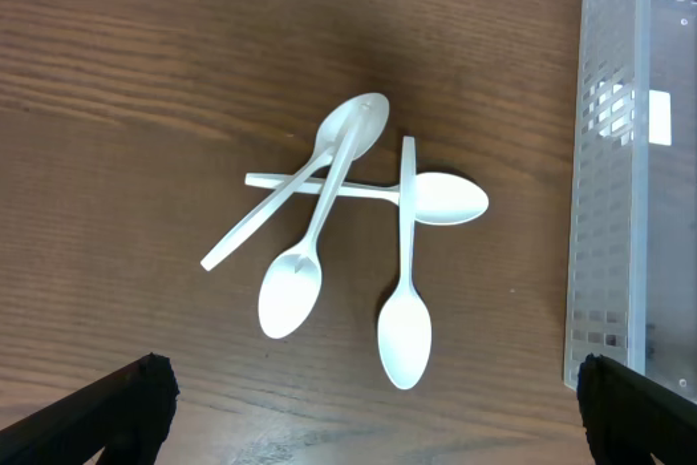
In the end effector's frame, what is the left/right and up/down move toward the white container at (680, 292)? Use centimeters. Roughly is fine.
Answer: The alignment correction needed for the white container at (680, 292) in the gripper frame is 23 cm to the right and 11 cm down.
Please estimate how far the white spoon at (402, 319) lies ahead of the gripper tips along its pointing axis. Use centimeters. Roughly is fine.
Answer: Counting only the direction the gripper points, the white spoon at (402, 319) is ahead of the jaw tips by 16 cm.
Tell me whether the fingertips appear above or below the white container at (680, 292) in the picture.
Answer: In the picture, the fingertips are below the white container at (680, 292).
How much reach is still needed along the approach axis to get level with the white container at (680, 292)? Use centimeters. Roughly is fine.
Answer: Only counting the approach direction, the white container at (680, 292) is forward of the fingertip plane by 19 cm.
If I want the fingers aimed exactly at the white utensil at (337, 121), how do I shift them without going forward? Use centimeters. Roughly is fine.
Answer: In the plane perpendicular to the gripper's axis, the tool must move to align with the white utensil at (337, 121) by 2 cm to the left and 1 cm up.
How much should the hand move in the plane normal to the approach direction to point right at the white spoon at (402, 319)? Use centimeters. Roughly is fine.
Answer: The in-plane displacement from the gripper axis to the white spoon at (402, 319) amounts to 2 cm to the right and 11 cm down.
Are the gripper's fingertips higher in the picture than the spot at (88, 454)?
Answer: Yes.
